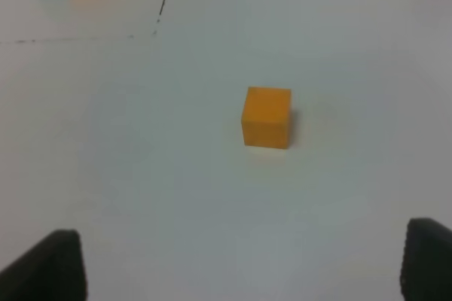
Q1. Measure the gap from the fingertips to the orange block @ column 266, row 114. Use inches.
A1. 11.1 inches.

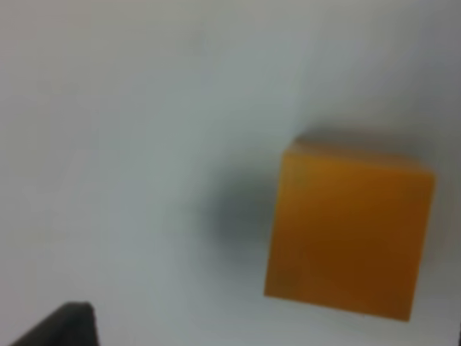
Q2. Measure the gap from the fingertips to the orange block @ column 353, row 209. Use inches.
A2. 1.4 inches.

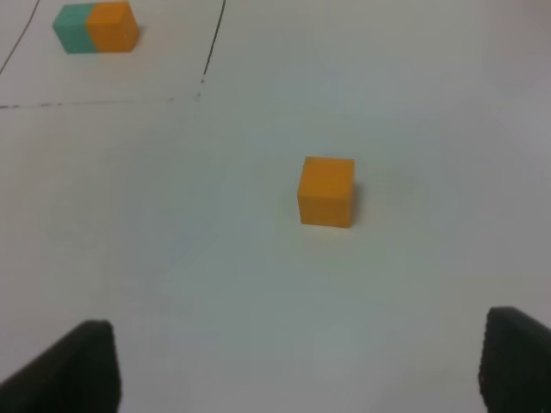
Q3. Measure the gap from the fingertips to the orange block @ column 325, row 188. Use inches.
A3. 11.1 inches.

